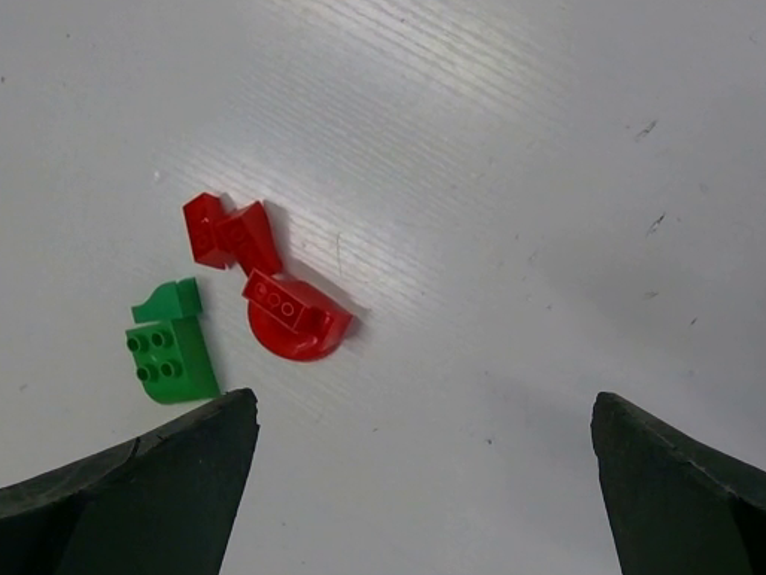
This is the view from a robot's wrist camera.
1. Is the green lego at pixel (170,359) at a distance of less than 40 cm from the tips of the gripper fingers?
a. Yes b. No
a.
